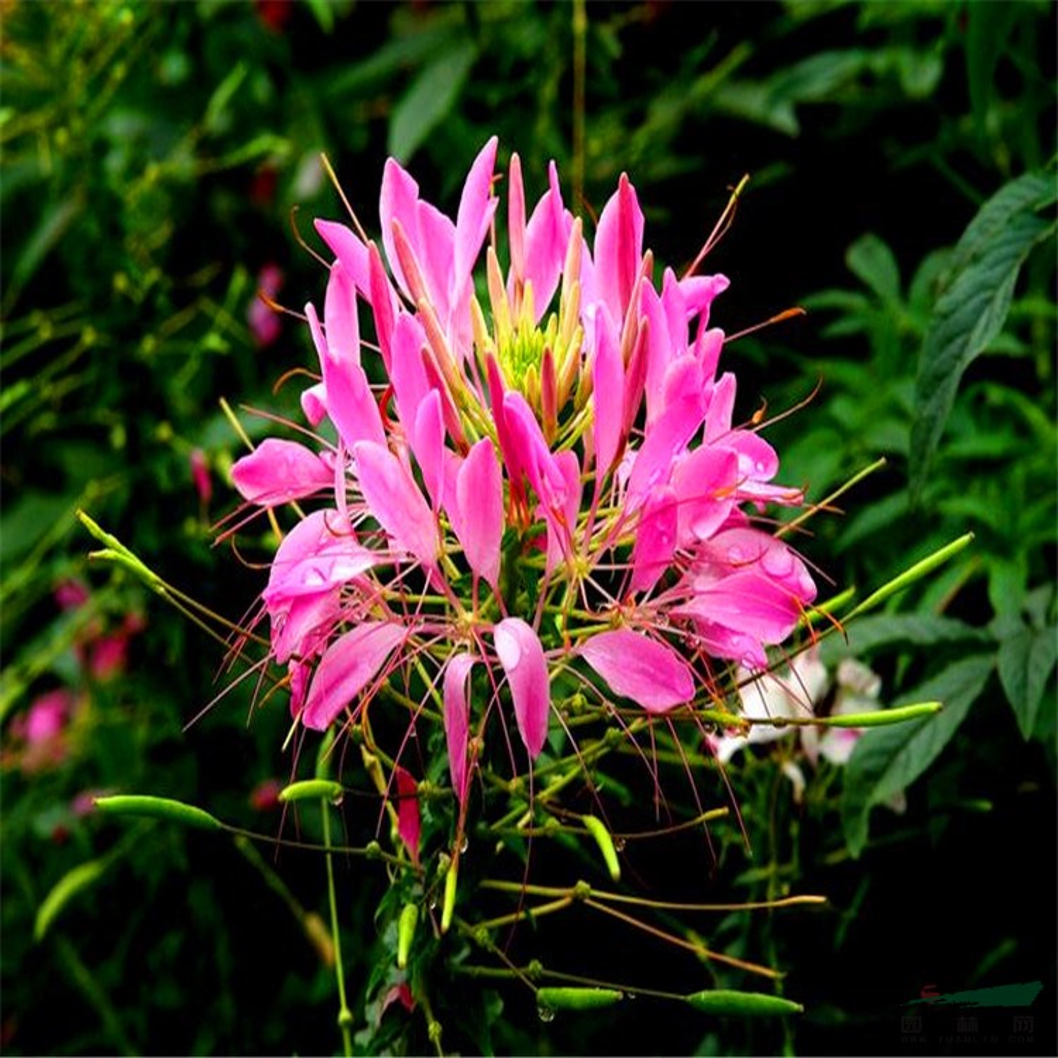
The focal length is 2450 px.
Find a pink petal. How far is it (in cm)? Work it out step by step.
Pixel: (607, 394)
Opposite edges: (600, 480), (604, 306)
Size in the image = sqrt((604 - 600)**2 + (480 - 306)**2) = 174 px
True size ~ 3.4 cm
Distance = focal length * true size / size in the image = 2450 * 3.4 / 174 = 47.9 cm
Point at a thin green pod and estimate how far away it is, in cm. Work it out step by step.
Pixel: (158, 810)
Opposite edges: (95, 799), (223, 824)
Size in the image = sqrt((223 - 95)**2 + (824 - 799)**2) = 130 px
True size ~ 2.5 cm
Distance = focal length * true size / size in the image = 2450 * 2.5 / 130 = 47.1 cm
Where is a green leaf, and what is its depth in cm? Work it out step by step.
Pixel: (907, 745)
Opposite edges: (842, 828), (985, 655)
Size in the image = sqrt((985 - 842)**2 + (828 - 655)**2) = 224 px
True size ~ 5.7 cm
Distance = focal length * true size / size in the image = 2450 * 5.7 / 224 = 62.3 cm
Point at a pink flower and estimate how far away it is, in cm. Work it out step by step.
Pixel: (515, 473)
Opposite edges: (470, 168), (543, 749)
Size in the image = sqrt((543 - 470)**2 + (749 - 168)**2) = 586 px
True size ~ 11.9 cm
Distance = focal length * true size / size in the image = 2450 * 11.9 / 586 = 49.8 cm
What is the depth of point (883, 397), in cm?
77.7
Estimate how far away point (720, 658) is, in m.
0.516
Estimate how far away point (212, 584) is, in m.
0.815
